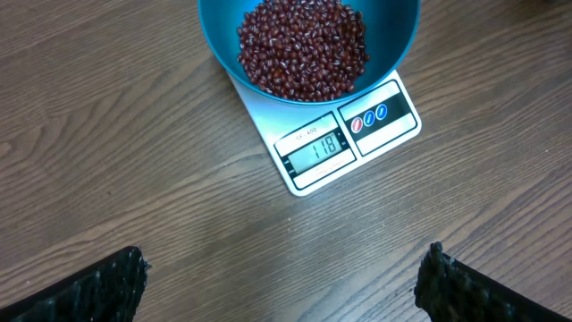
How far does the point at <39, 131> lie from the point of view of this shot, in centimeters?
I'd estimate 30.8 centimeters.
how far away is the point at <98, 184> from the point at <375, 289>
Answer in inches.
Looks like 12.1 inches.
